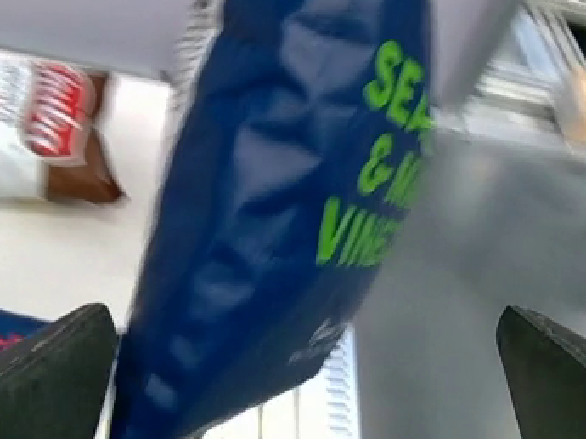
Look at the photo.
Approach-axis distance from fingertips to the bag located at (303,123), please. (Unit: inches)
0.5 inches
